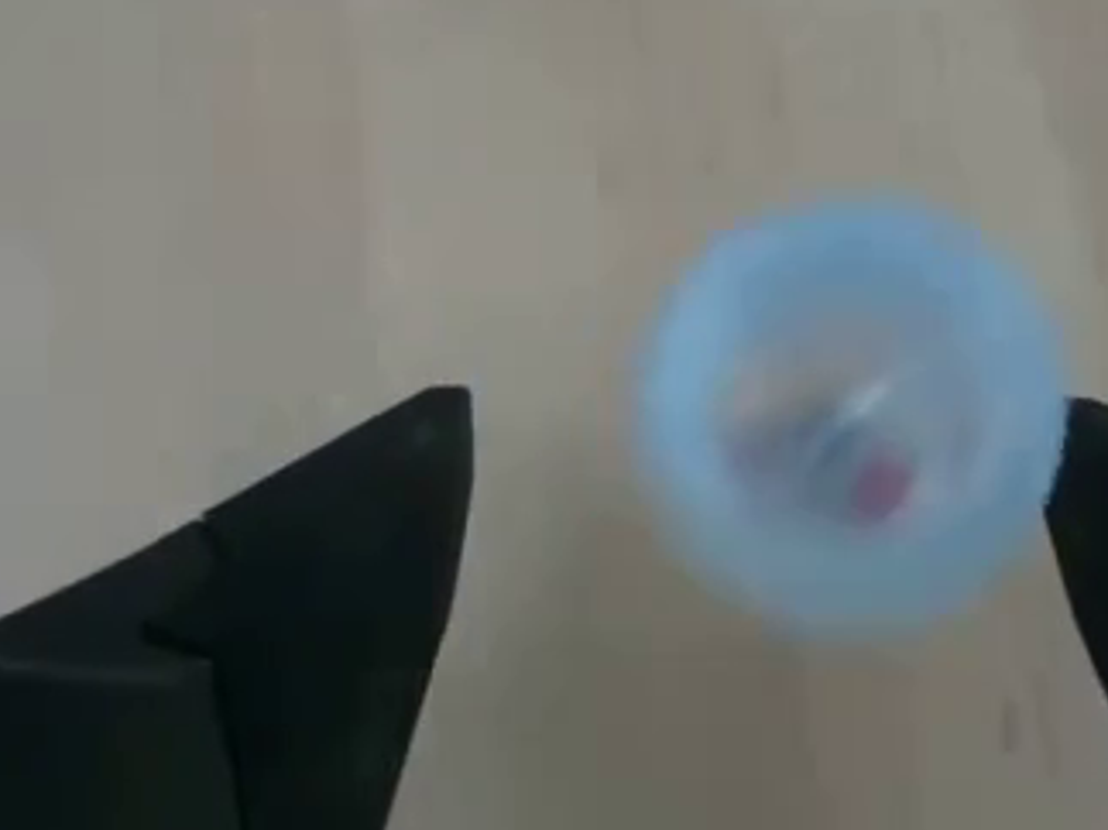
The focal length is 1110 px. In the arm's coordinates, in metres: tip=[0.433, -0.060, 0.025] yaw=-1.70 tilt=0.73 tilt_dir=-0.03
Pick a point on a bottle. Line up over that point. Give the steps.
Bottle: pixel (852, 358)
Where the gripper would land: (765, 494)
Offset right in the image: about 0.012 m
Offset up in the image: about 0.017 m
Image right, in the arm's axes = (cos(yaw), sin(yaw)) = (cos(-1.70), sin(-1.70)) = (-0.129, -0.992)
Image up, in the arm's axes = (-sin(yaw), cos(yaw)) = (0.992, -0.129)
Move = offset right * image right + offset up * image up = 0.012 * (-0.129, -0.992) + 0.017 * (0.992, -0.129) = (0.015, -0.014) m
Goal = tip + move = (0.433, -0.060) + (0.015, -0.014) = (0.448, -0.074) m
Distance to move = sqrt(0.015^2 + (-0.014)^2) = 0.021 m
Lined up before the move (within 0.02 m)? 0.021 >= 0.02, so no
